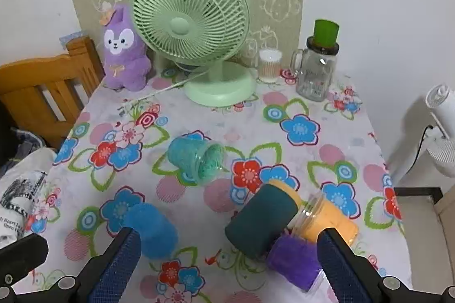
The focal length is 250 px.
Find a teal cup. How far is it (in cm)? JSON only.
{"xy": [199, 159], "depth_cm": 37.7}
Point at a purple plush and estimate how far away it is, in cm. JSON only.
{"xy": [127, 65], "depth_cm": 54.5}
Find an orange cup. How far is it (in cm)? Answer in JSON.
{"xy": [319, 216], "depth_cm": 31.2}
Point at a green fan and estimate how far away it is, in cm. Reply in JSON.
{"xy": [190, 8], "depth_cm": 33.1}
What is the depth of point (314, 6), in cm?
49.5
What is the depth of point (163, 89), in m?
0.594
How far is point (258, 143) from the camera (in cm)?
48.0
